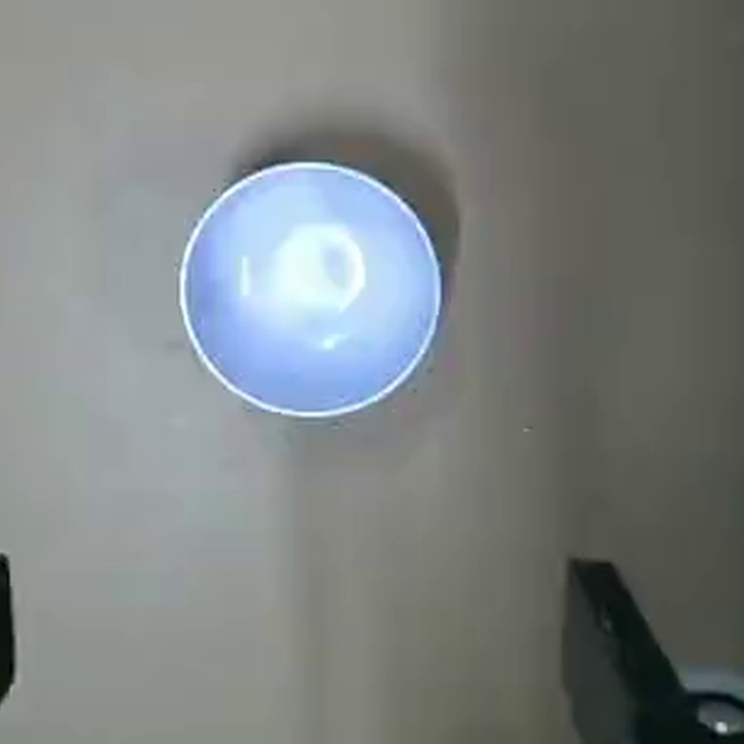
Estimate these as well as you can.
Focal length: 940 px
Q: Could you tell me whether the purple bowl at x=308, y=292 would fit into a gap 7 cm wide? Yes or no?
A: no
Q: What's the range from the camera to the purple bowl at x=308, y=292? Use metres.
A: about 0.530 m
